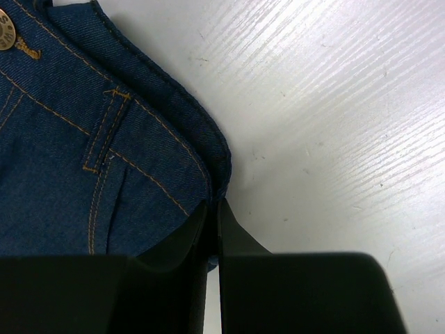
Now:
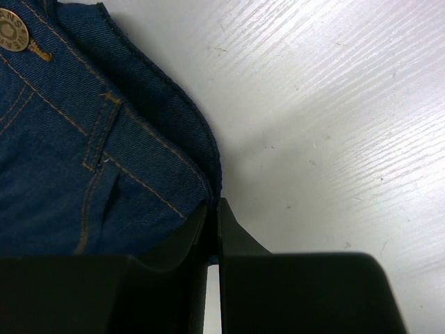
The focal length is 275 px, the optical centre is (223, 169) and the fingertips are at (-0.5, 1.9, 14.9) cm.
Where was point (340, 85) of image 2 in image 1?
[329, 88]
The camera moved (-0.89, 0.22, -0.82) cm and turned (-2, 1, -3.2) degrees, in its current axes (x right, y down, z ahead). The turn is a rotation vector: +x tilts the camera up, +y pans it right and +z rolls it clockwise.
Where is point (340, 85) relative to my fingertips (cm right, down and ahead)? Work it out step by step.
In image 1: (329, 88)
Lens distortion: small
With the camera's turn undone = (329, 88) rotated by (2, -1, 3.2) degrees = (329, 84)
Shift in x = 329 - 340 = -11 px
Pixels from centre = 329 - 223 = 106 px
Depth = (focal length * move right - pixels from centre * move ahead) / shift = (275 * (-0.89) - 106 * (-0.82)) / (-11) = (-244.75 - (-86.92)) / (-11) = -157.83 / (-11) = 14.3 cm
Right of the camera = (x - centre x) * depth / focal length = (340 - 223) * 14.3 / 275 = 6.1 cm
Down from the camera = (y - centre y) * depth / focal length = (85 - 169) * 14.3 / 275 = -4.4 cm
From the fingertips = (right, down, depth) - fingertips = (6.1, -4.4, 14.3) - (-0.5, 1.9, 14.9) = (6.6, -6.3, -0.6) cm
Between the fingers? no
